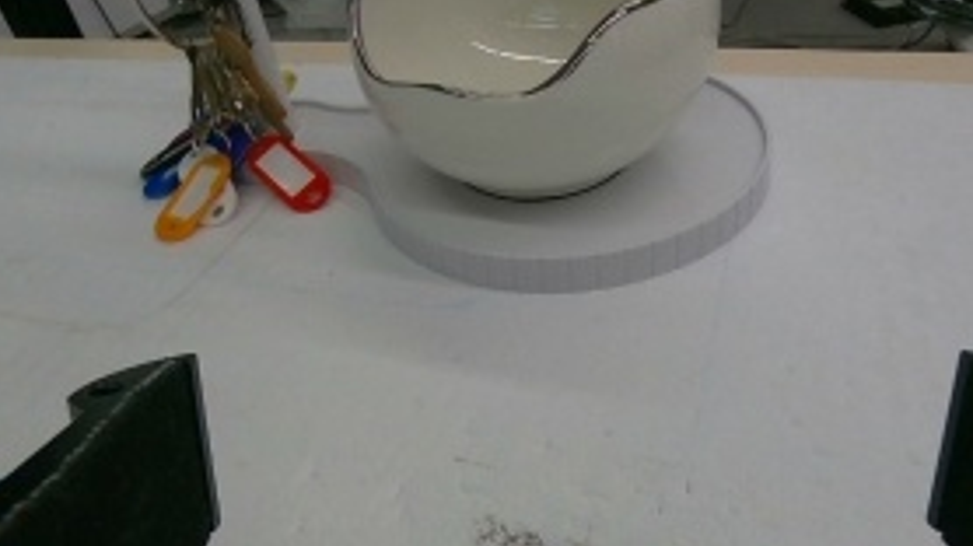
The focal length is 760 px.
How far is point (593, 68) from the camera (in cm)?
23.3
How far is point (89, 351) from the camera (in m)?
0.283
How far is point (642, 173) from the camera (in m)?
0.301
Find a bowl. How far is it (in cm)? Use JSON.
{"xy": [533, 36], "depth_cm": 32.4}
